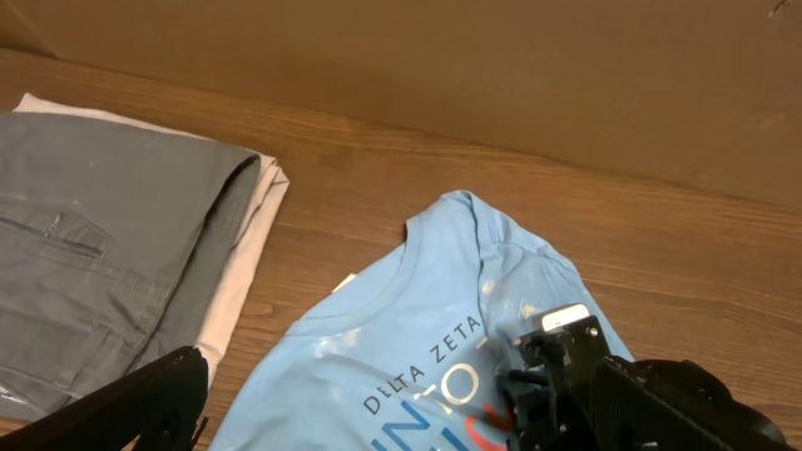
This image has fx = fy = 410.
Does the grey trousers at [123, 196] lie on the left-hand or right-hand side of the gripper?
Left
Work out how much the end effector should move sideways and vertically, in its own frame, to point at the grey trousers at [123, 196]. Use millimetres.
Left: 249 millimetres, down: 62 millimetres
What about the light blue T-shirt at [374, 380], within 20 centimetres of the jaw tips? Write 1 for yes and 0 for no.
0
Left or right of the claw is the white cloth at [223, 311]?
Left
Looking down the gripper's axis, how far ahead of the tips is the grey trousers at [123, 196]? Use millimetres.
Roughly 264 millimetres
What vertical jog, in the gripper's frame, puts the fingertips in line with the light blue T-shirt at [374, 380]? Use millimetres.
Down: 226 millimetres
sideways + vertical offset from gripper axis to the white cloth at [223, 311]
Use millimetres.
Left: 170 millimetres, down: 169 millimetres
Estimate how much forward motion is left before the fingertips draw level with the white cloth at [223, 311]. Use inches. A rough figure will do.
Roughly 9 inches
